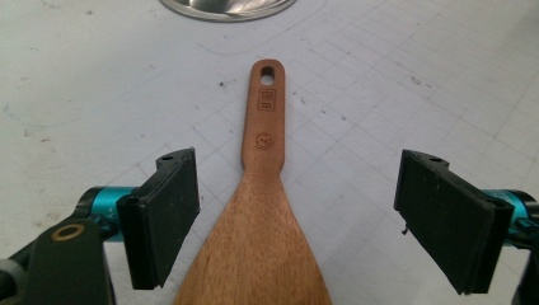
Not the length, the width: how wide is the handle seen at column 262, row 148?
A: 2.4 cm
B: 4.0 cm
A
Ranking the wooden spatula seen at column 254, row 267 and the handle seen at column 262, row 148 by distance from the camera, which comes out farther?
A: the wooden spatula
B: the handle
B
Can you estimate how far the wooden spatula seen at column 254, row 267 is from the handle seen at column 262, row 148?
A: 4.5 cm
B: 9.4 cm
C: 6.5 cm
C
